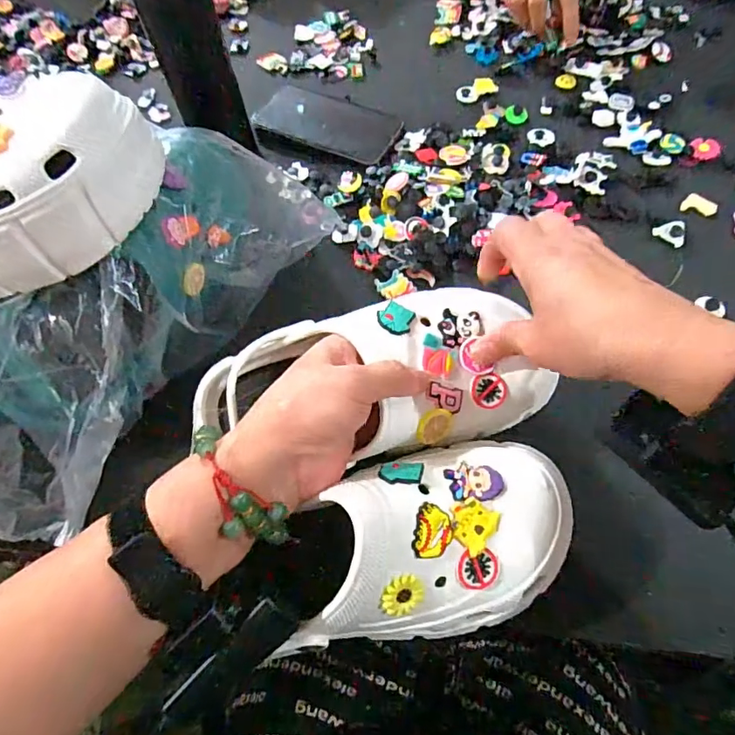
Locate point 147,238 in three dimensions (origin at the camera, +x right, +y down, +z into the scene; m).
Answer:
(-0.147, -0.086, 0.336)

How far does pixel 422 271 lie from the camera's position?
468 millimetres

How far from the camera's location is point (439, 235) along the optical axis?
47.5cm

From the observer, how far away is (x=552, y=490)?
0.959 feet

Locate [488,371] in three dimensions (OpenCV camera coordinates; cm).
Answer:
(7.8, 0.3, 32.4)

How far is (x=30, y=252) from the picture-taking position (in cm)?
29.4

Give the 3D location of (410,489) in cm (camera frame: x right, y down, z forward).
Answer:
(2.4, 6.8, 28.0)

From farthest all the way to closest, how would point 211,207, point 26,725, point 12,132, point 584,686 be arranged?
point 584,686 > point 211,207 > point 12,132 > point 26,725

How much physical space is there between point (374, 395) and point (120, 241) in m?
0.189

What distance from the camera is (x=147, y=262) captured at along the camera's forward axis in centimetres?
33.8

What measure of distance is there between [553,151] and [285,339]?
37.9 centimetres

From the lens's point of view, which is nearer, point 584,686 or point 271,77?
point 584,686

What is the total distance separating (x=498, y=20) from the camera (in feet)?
2.057

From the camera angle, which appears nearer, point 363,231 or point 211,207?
point 211,207

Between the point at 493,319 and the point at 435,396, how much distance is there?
0.069 meters

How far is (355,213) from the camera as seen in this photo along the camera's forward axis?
0.503 m

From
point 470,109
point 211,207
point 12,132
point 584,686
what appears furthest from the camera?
point 470,109

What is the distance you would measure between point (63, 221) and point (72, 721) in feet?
0.857

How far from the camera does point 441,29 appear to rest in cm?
62.7

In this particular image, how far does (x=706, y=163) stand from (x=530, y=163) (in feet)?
0.585

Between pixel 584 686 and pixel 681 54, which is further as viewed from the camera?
pixel 681 54

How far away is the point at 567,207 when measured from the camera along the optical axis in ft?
1.608

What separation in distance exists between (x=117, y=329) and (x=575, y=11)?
60.1 centimetres
